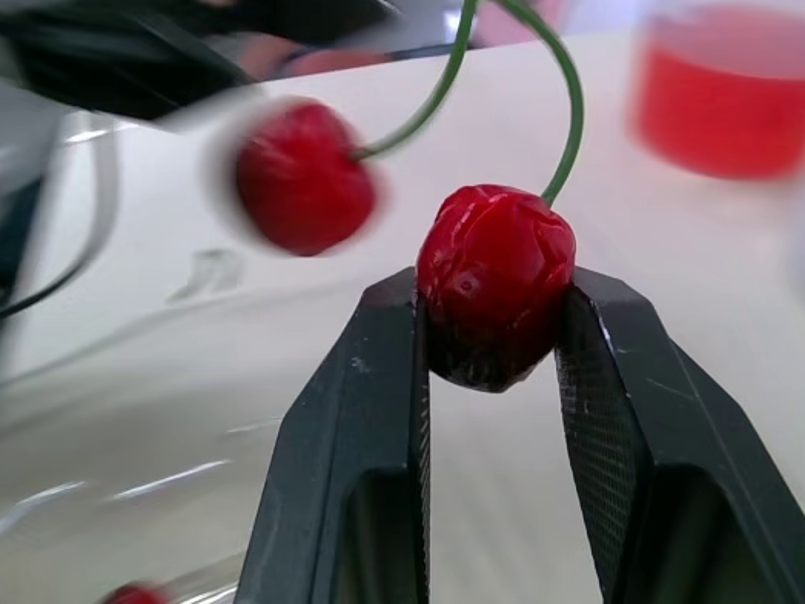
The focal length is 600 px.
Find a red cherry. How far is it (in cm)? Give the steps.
Pixel: (496, 257)
Endpoints: (463, 385), (516, 189)
Apparent span = sqrt((516 - 463)^2 + (385 - 189)^2) = 203 px
True span ≈ 2.9 cm
Depth = focal length * true span / apparent span = 600 * 2.9 / 203 = 8.6 cm
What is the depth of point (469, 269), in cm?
8.2
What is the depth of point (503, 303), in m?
0.081
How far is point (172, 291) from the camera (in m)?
0.404
